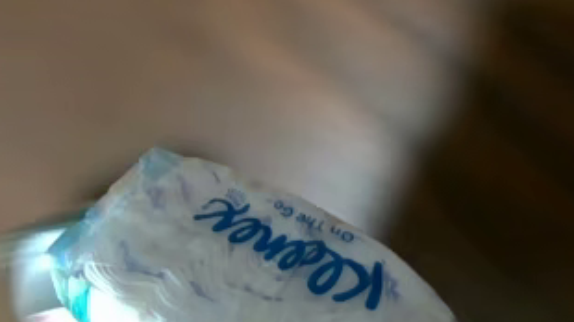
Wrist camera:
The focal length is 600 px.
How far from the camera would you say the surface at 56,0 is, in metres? ~0.173 m
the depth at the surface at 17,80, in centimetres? ~19.5 cm
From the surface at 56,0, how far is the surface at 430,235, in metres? ~0.124 m
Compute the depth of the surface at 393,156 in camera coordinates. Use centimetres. ~12.3 cm
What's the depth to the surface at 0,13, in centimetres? ~19.1 cm
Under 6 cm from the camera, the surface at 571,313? no
